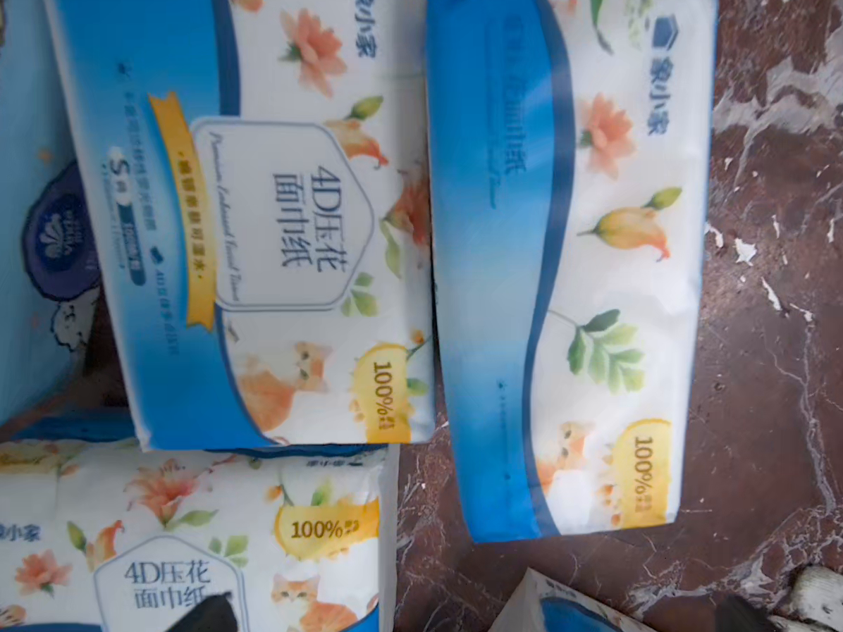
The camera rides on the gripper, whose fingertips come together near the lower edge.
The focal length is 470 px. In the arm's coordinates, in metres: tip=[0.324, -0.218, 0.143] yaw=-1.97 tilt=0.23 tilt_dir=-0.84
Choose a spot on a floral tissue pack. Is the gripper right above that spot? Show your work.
Floral tissue pack: at (241, 46)
Spot straight below the gripper: (465, 494)
Error right in the picture ≈ -0.052 m
Error up in the picture ≈ 0.110 m
Picture right, in the arm's axes = (cos(yaw), sin(yaw)) = (cos(-1.97), sin(-1.97)) = (-0.389, -0.921)
Picture up, in the arm's axes = (-sin(yaw), cos(yaw)) = (0.921, -0.389)
Move = error right × picture right + error up × picture up = -0.052 × (-0.389, -0.921) + 0.110 × (0.921, -0.389) = (0.122, 0.005) m
New position = tip + move = (0.324, -0.218) + (0.122, 0.005) = (0.446, -0.213) m
Distance to move = √(0.122² + 0.005²) = 0.122 m
Lined up (within 0.02 m)? 0.122 ≥ 0.02, so no
